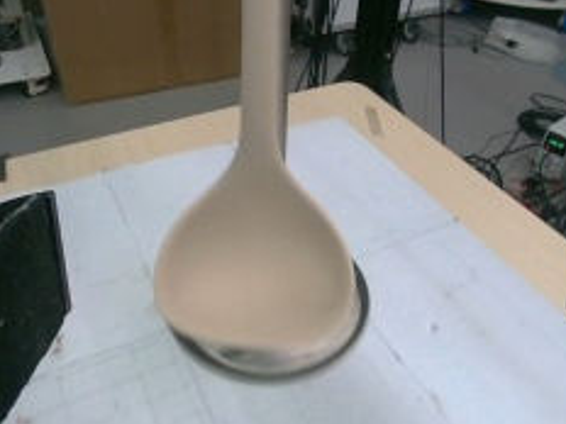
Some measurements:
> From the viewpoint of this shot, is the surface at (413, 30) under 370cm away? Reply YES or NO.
YES
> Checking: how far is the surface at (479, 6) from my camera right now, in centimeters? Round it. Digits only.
266
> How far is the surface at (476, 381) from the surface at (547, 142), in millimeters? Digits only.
1397
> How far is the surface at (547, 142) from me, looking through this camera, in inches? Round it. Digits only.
61
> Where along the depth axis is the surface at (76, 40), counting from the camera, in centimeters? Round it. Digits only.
168
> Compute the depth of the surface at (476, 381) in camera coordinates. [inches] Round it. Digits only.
14
